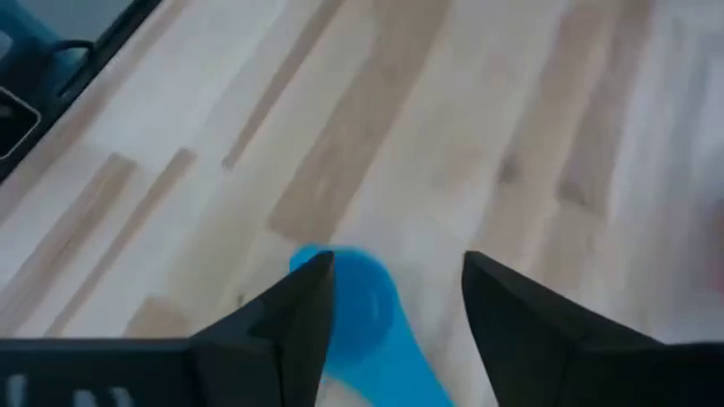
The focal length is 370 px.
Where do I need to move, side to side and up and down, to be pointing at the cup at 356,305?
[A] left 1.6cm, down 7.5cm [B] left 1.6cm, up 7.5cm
A
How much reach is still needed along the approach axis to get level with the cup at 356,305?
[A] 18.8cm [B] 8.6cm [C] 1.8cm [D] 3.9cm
B
